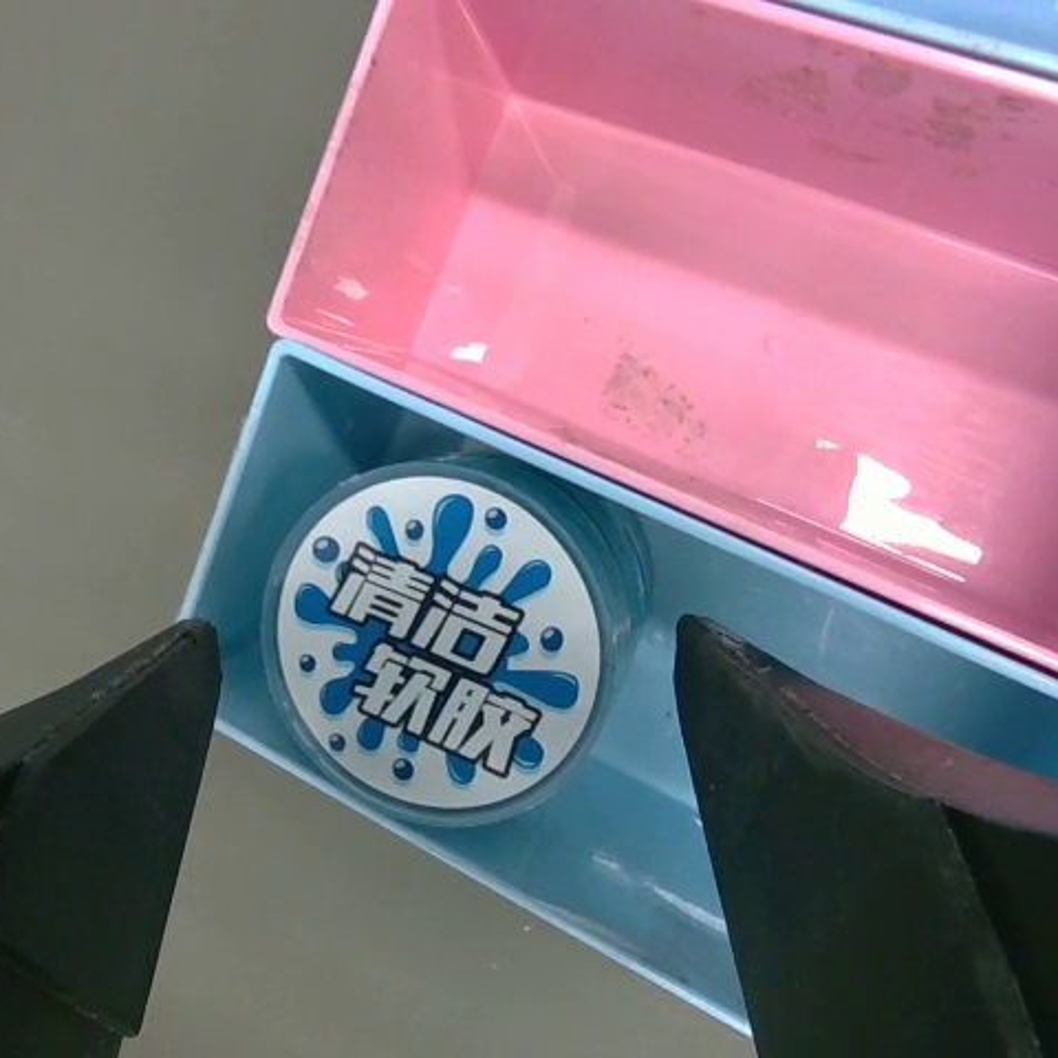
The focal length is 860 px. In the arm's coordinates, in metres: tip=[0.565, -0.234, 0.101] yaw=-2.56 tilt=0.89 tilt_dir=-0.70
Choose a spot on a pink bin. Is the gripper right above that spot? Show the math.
Pink bin: pixel (781, 265)
Spot straight below the gripper: (442, 640)
Error right in the picture ≈ 0.055 m
Error up in the picture ≈ 0.076 m
Picture right, in the arm's axes = (cos(yaw), sin(yaw)) = (cos(-2.56), sin(-2.56)) = (-0.836, -0.549)
Picture up, in the arm's axes = (-sin(yaw), cos(yaw)) = (0.549, -0.836)
Move = error right × picture right + error up × picture up = 0.055 × (-0.836, -0.549) + 0.076 × (0.549, -0.836) = (-0.004, -0.094) m
Goal = tip + move = (0.565, -0.234) + (-0.004, -0.094) = (0.561, -0.328) m
Length of the move = √((-0.004)² + (-0.094)²) = 0.094 m
Lined up (within 0.02 m)? 0.094 ≥ 0.02, so no
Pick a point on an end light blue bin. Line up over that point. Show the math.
End light blue bin: pixel (609, 860)
Spot straight below the gripper: (442, 640)
Error right in the picture ≈ 0.024 m
Error up in the picture ≈ -0.048 m
Picture right, in the arm's axes = (cos(yaw), sin(yaw)) = (cos(-2.56), sin(-2.56)) = (-0.836, -0.549)
Picture up, in the arm's axes = (-sin(yaw), cos(yaw)) = (0.549, -0.836)
Move = error right × picture right + error up × picture up = 0.024 × (-0.836, -0.549) + (-0.048) × (0.549, -0.836) = (-0.046, 0.027) m
Goal = tip + move = (0.565, -0.234) + (-0.046, 0.027) = (0.519, -0.207) m
Length of the move = √((-0.046)² + 0.027²) = 0.053 m
Lined up already (within 0.02 m)? 0.053 ≥ 0.02, so no
